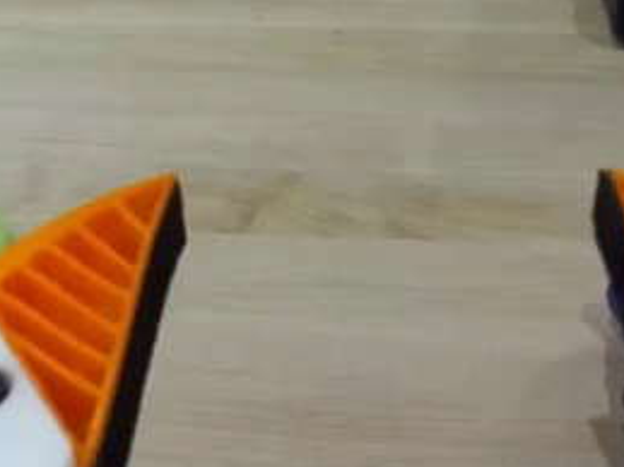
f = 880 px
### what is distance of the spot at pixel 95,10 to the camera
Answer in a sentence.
Seen from the camera, the spot at pixel 95,10 lies at a depth of 56.7 centimeters.

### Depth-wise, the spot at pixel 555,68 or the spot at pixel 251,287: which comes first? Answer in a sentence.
Of the spot at pixel 555,68 and the spot at pixel 251,287, the lower depth value goes to the spot at pixel 251,287.

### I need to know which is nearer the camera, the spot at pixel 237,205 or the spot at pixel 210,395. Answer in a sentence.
Looking at the spot at pixel 237,205 and the spot at pixel 210,395, what sits nearer the lens is the spot at pixel 210,395.

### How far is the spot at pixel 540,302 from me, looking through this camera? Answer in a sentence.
From the viewpoint of this photo, the spot at pixel 540,302 is 37.0 centimeters away.

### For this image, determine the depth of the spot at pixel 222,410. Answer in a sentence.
Looking through the camera, the spot at pixel 222,410 is about 34.5 centimeters away.

